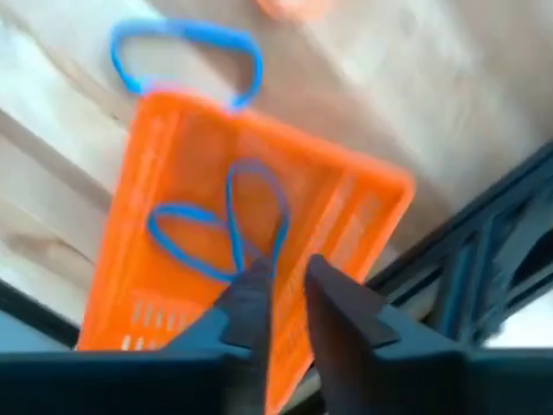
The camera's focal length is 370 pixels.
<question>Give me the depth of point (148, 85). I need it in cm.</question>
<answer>18.0 centimeters</answer>
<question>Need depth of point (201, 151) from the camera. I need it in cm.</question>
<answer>19.5 centimeters</answer>
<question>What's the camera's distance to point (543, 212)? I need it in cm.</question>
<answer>20.8 centimeters</answer>
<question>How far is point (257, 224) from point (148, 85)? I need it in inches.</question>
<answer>3.7 inches</answer>
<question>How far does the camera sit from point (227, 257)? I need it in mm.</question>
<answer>225 millimeters</answer>
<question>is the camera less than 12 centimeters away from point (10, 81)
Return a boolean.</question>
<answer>false</answer>
